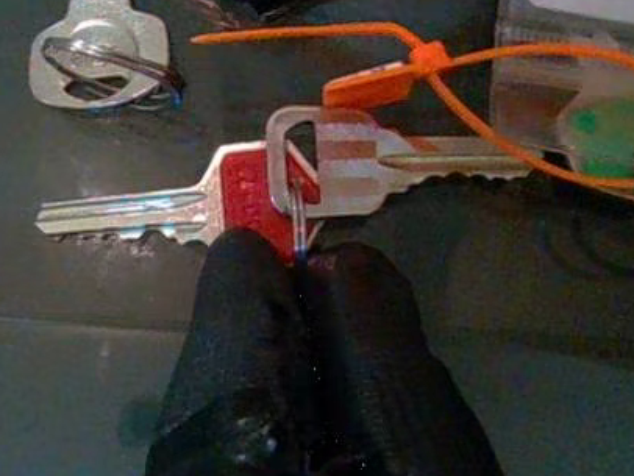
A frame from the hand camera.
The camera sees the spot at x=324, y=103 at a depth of 11 cm.
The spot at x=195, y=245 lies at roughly 12 cm from the camera.
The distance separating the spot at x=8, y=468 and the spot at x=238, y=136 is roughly 7 cm.
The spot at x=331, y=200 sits 11 cm from the camera.
